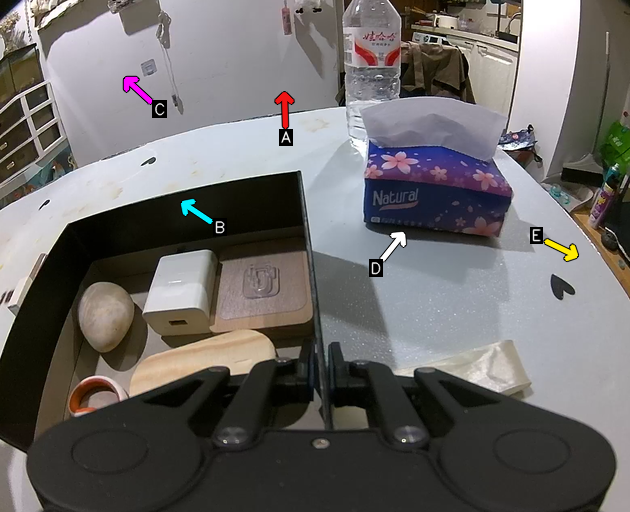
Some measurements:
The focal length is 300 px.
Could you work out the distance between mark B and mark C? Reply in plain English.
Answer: Mark B and mark C are 40.9 in apart.
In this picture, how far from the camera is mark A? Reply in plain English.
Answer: Looking through the camera, mark A is about 36.8 in away.
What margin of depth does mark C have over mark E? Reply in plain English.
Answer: Subtracting the depth of mark E from that of mark C gives 23.1 in.
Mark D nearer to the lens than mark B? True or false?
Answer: False
